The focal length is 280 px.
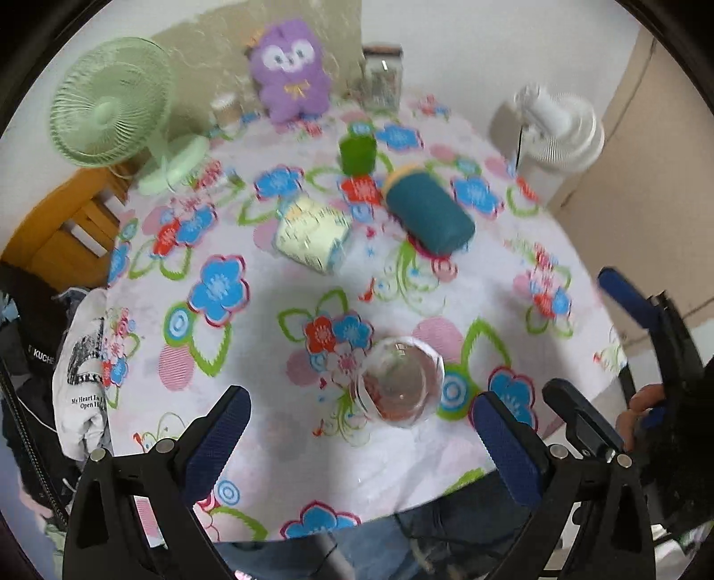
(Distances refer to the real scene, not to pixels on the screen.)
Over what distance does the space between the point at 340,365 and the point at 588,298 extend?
0.347 metres

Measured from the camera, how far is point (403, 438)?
23.5 cm

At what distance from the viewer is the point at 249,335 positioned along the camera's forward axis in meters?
0.274

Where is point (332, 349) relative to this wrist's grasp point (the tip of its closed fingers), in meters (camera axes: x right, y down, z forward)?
(-0.027, 0.002, 0.138)

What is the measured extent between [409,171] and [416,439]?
0.287m

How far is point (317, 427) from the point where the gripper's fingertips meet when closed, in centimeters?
13.8

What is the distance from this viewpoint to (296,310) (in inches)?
11.15

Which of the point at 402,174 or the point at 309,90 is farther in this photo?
the point at 309,90

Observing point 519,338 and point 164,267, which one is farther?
point 164,267

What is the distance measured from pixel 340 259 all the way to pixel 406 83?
0.547 metres

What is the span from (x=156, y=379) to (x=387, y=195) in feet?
1.151

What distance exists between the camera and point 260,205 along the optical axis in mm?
340

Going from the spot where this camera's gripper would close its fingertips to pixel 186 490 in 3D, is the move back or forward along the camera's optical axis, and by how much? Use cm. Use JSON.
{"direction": "back", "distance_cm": 7.5}

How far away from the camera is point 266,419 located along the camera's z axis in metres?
0.242

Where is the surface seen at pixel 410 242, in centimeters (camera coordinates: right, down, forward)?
(6.0, -8.1, 31.3)

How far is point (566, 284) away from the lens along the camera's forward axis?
29.3 cm

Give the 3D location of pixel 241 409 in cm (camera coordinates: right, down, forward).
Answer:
(-4.8, 4.0, 10.0)

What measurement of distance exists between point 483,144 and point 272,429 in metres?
0.551

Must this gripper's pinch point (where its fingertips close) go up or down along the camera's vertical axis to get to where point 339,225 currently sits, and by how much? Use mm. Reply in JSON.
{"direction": "up", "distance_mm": 116}

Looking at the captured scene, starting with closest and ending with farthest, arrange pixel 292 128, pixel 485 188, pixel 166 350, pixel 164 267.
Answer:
1. pixel 166 350
2. pixel 164 267
3. pixel 485 188
4. pixel 292 128

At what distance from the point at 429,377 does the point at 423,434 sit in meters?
0.086

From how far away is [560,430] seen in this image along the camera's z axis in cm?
22.9

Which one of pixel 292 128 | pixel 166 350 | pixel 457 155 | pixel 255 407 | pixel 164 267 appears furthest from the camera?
pixel 292 128

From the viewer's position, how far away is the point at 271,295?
290mm

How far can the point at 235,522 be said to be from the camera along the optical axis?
0.198 metres

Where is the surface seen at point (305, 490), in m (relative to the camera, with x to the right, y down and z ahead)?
(-0.051, 0.169, 0.216)
